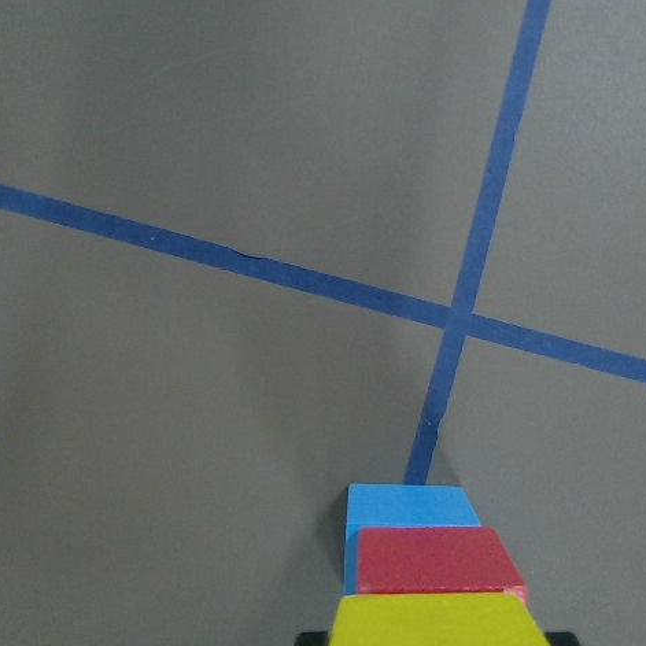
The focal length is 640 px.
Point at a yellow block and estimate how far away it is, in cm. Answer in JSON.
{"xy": [383, 619], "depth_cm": 15.5}
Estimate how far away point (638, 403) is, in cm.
28.0
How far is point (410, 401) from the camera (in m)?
0.277
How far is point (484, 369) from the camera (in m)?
0.278
